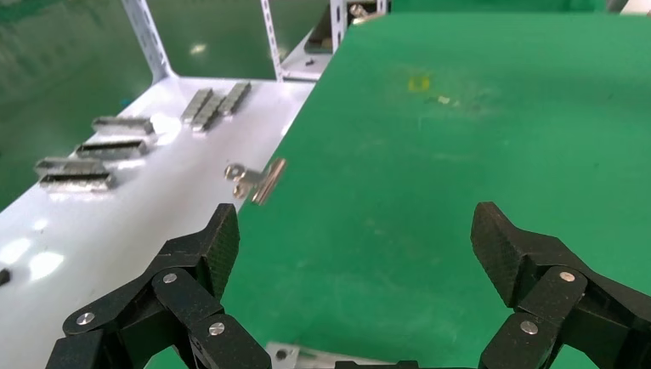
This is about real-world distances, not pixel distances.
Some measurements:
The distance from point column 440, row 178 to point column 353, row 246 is 5 in.
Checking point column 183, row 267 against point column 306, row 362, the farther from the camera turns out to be point column 306, row 362.
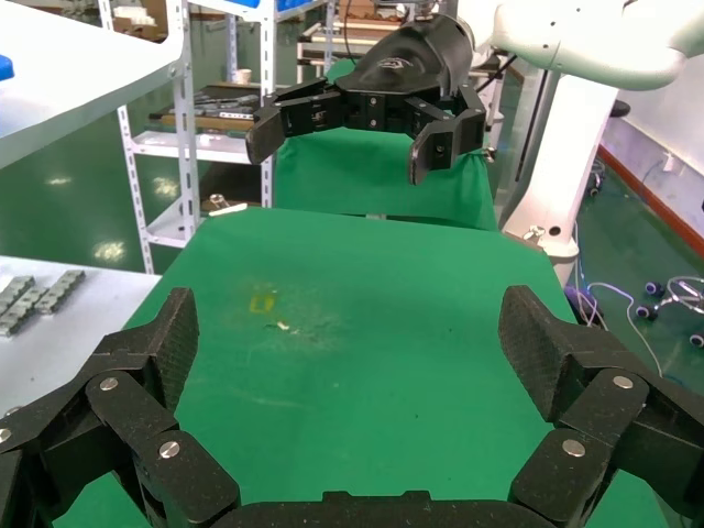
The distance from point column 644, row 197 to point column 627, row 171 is 12 in.
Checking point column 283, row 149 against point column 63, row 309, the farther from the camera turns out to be point column 283, row 149.
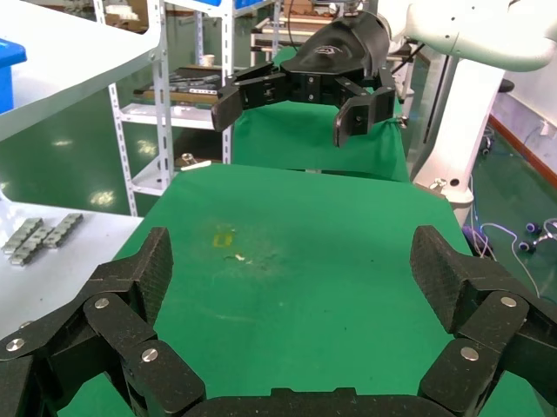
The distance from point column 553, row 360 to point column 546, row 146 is 146 in.
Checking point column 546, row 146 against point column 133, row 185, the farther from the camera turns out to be point column 546, row 146.
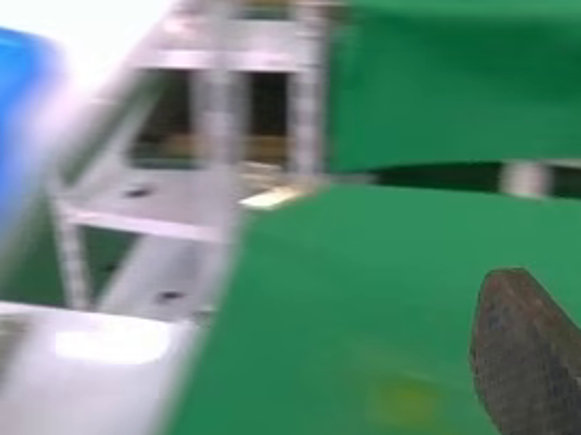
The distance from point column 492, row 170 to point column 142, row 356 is 33 in.
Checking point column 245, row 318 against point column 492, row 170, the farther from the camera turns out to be point column 492, row 170.
